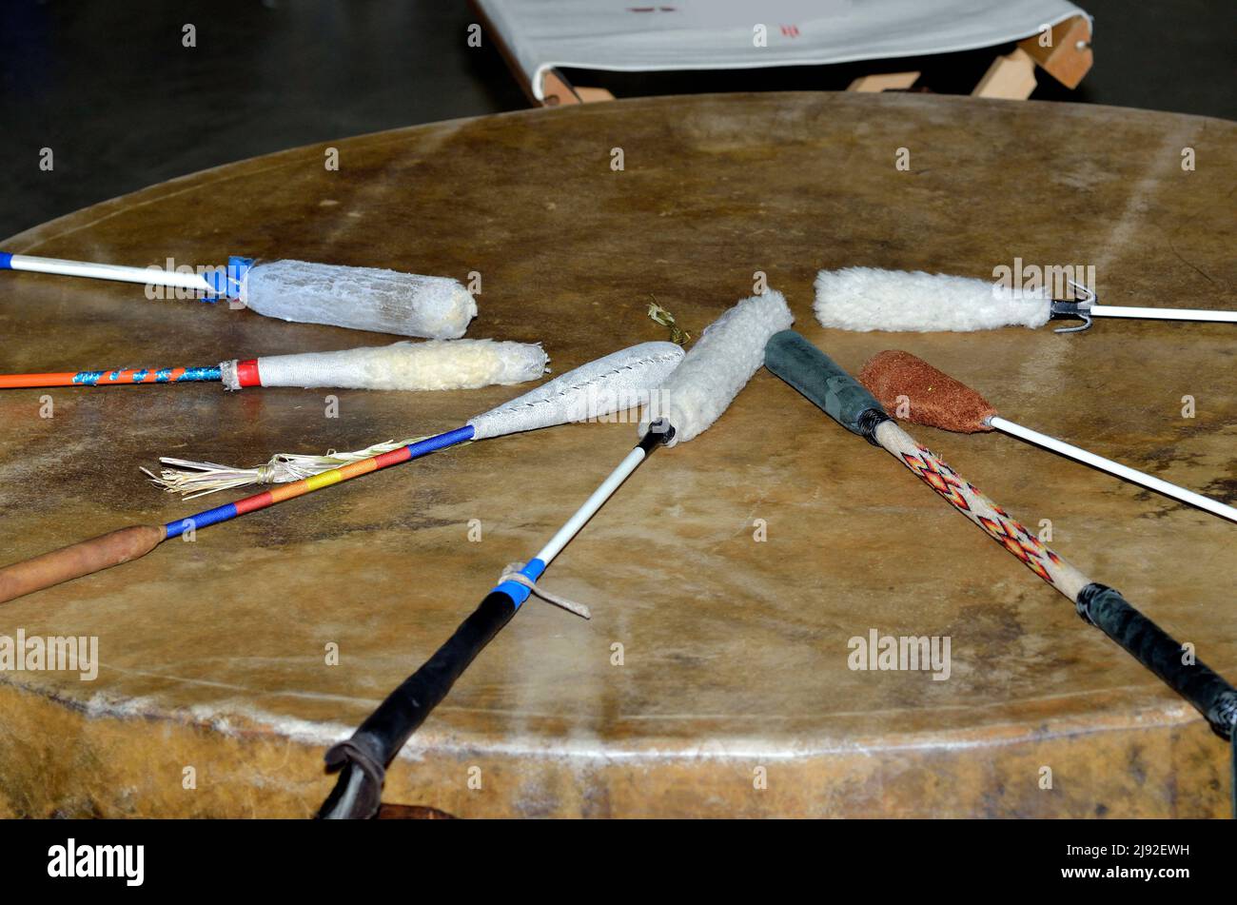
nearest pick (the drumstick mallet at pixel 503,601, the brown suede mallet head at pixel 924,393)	the drumstick mallet
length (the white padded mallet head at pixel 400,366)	15.8 cm
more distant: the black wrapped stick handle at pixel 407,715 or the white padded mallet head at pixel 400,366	the white padded mallet head
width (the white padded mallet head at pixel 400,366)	2.2 cm
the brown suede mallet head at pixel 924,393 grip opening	2.7 cm
